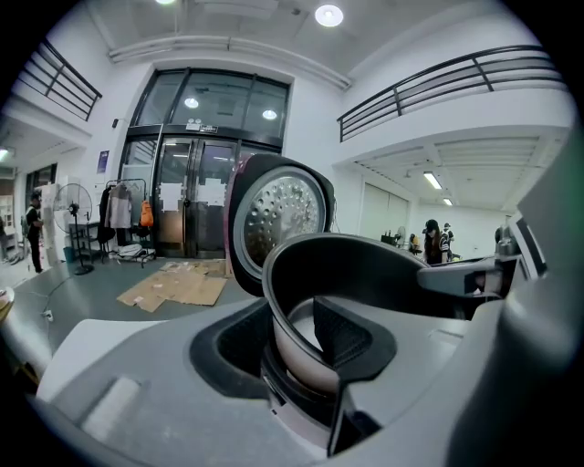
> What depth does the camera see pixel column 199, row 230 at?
~245.1 centimetres
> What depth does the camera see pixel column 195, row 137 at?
~208.5 centimetres
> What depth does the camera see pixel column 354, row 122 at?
~240.9 centimetres
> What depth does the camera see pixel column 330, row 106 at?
~269.9 centimetres
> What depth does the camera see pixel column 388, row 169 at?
~306.9 centimetres
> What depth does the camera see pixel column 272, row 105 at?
~255.5 centimetres
